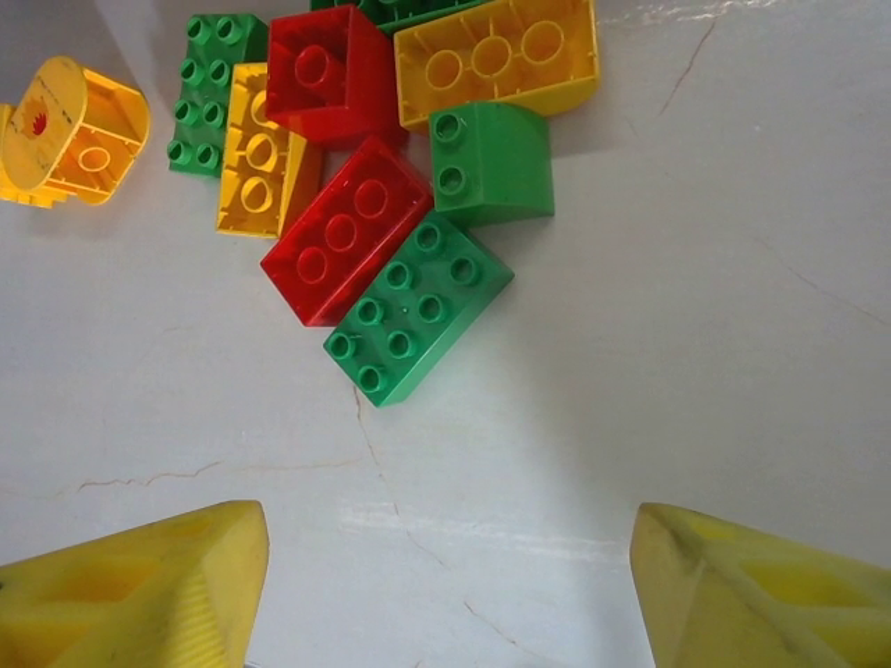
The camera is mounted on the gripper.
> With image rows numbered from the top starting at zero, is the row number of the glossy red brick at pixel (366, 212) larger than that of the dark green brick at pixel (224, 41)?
yes
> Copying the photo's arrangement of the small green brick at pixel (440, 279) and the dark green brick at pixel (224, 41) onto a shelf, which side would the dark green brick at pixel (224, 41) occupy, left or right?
left
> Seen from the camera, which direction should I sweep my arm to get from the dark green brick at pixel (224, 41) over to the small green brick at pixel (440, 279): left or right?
right
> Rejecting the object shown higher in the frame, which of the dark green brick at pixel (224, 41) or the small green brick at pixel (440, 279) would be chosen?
the small green brick
